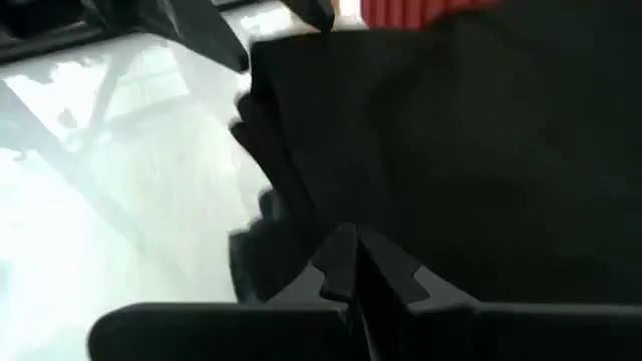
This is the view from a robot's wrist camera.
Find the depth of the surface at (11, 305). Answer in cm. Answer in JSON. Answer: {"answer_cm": 25.8}
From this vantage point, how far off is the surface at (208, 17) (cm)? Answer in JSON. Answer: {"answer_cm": 13.4}
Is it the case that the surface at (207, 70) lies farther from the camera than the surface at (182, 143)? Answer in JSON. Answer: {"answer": true}
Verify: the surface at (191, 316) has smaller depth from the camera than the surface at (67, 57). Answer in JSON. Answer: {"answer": true}
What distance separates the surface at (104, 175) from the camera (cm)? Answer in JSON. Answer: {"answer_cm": 35.5}
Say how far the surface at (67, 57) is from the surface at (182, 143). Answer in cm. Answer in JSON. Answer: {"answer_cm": 40.0}
